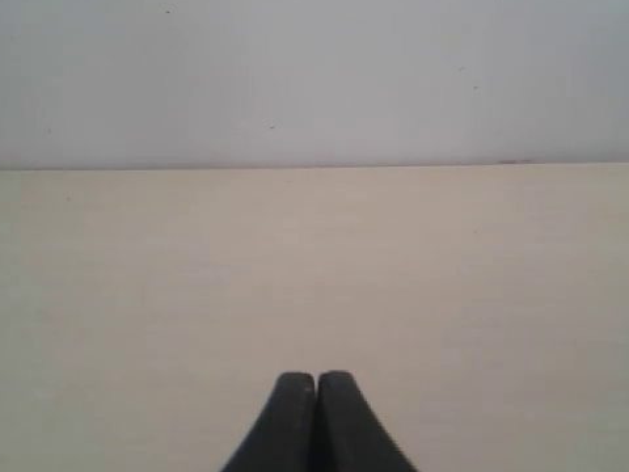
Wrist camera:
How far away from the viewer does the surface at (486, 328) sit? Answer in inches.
17.8 in
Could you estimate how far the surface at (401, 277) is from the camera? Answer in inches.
20.1 in
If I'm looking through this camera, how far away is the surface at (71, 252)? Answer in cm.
57.5 cm
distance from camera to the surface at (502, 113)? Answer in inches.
25.9 in
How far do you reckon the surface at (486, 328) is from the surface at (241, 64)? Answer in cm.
37.0 cm
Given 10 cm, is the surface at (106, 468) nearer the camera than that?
No
